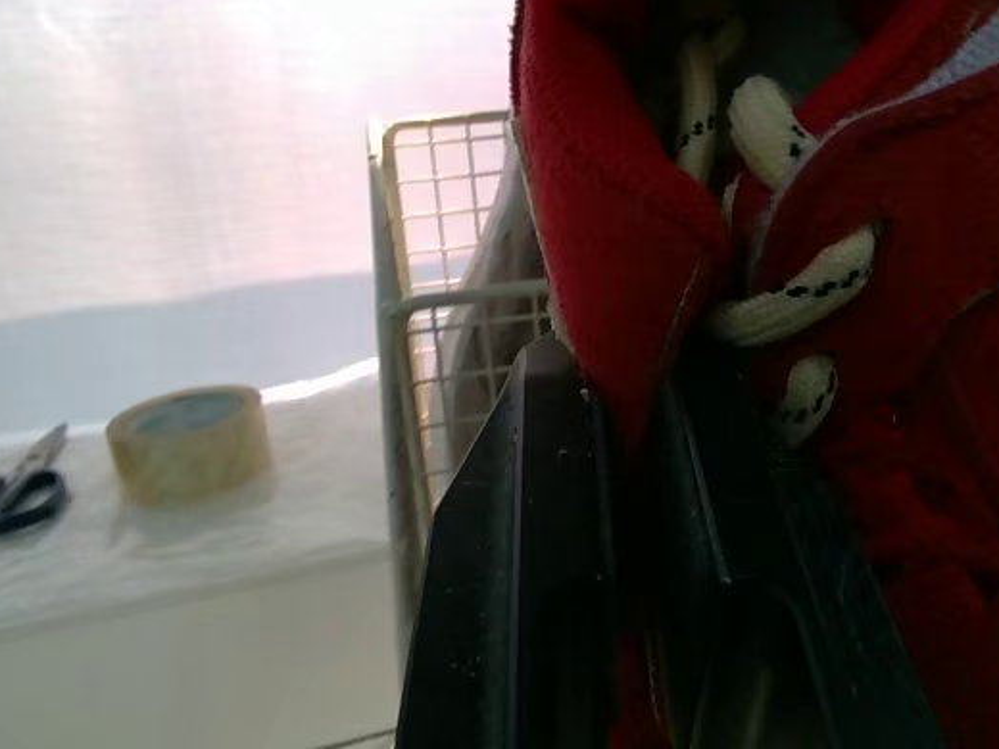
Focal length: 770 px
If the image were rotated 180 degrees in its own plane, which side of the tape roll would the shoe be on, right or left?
Left
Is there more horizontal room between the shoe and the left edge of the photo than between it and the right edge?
Yes
